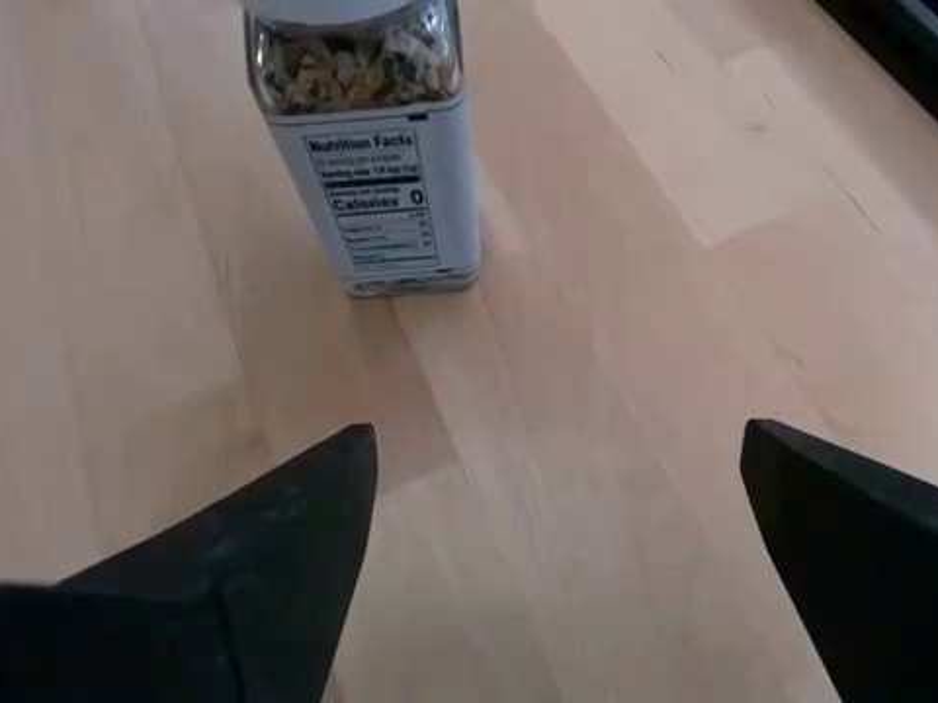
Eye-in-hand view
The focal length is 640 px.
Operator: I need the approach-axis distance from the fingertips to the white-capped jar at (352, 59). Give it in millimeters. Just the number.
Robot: 38
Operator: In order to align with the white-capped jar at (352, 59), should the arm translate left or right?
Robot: left
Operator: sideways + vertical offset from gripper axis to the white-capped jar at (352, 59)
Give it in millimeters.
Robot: left: 38, up: 65
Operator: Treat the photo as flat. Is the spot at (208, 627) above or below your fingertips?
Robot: below
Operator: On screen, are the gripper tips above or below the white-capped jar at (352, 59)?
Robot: below
